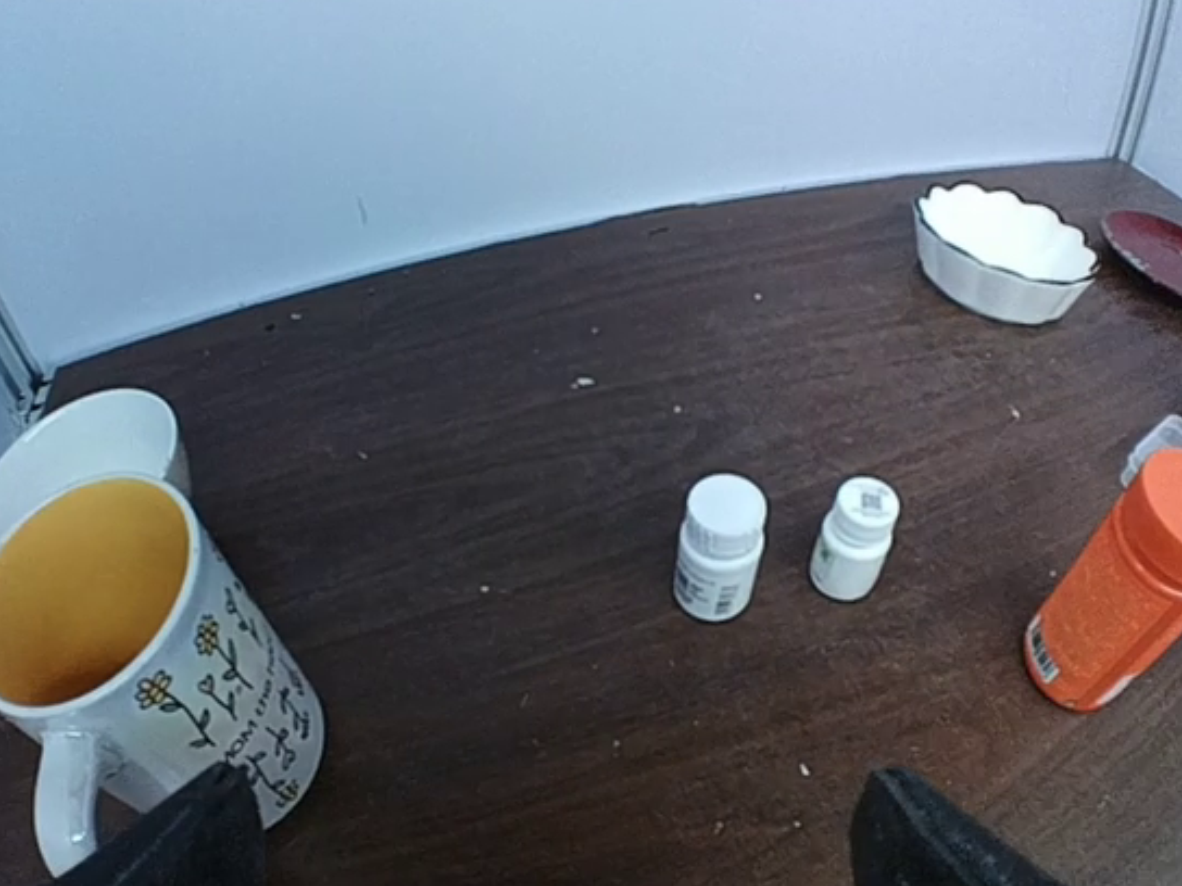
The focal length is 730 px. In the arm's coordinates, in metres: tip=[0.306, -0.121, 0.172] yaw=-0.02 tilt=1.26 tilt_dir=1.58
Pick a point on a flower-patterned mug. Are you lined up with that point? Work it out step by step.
Flower-patterned mug: at (114, 637)
Spot straight below the gripper: below the image
Gap right in the image ~ -0.175 m
Gap up in the image ~ 0.088 m
Image right, in the arm's axes = (cos(yaw), sin(yaw)) = (cos(-0.02), sin(-0.02)) = (1.000, -0.020)
Image up, in the arm's axes = (-sin(yaw), cos(yaw)) = (0.020, 1.000)
Move = gap right * image right + gap up * image up = -0.175 * (1.000, -0.020) + 0.088 * (0.020, 1.000) = (-0.173, 0.091) m
New position = tip + move = (0.306, -0.121) + (-0.173, 0.091) = (0.133, -0.030) m
Distance to move = sqrt((-0.173)**2 + 0.091**2) = 0.195 m
Lined up (within 0.02 m)? 0.195 >= 0.02, so no
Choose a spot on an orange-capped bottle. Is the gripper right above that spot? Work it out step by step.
Orange-capped bottle: at (1152, 565)
Spot straight below the gripper: below the image
Gap right in the image ~ 0.190 m
Gap up in the image ~ 0.076 m
Image right, in the arm's axes = (cos(yaw), sin(yaw)) = (cos(-0.02), sin(-0.02)) = (1.000, -0.020)
Image up, in the arm's axes = (-sin(yaw), cos(yaw)) = (0.020, 1.000)
Move = gap right * image right + gap up * image up = 0.190 * (1.000, -0.020) + 0.076 * (0.020, 1.000) = (0.192, 0.072) m
New position = tip + move = (0.306, -0.121) + (0.192, 0.072) = (0.498, -0.049) m
Distance to move = sqrt(0.192**2 + 0.072**2) = 0.205 m
Lined up (within 0.02 m)? 0.205 >= 0.02, so no
